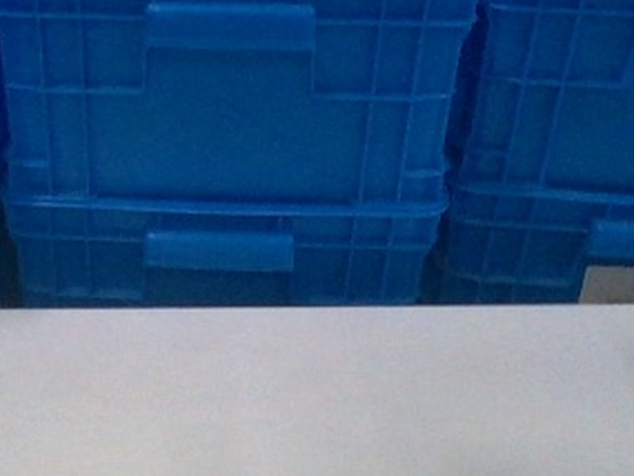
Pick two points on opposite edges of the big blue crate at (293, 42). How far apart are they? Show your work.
True size ≈ 29.1 cm
Edges: (1, 42), (461, 42)
Size in the image = 461 − 1 = 460 px
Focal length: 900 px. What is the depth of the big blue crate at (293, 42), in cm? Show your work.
Depth = focal length × true size ÷ size in the image = 900 × 29.1 ÷ 460 = 56.9 cm
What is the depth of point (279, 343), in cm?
56.5
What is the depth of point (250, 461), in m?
0.476
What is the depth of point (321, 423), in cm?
50.3
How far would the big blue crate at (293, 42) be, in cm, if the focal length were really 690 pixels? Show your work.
Depth = focal length × true size ÷ size in the image = 690 × 29.1 ÷ 460 = 43.6 cm
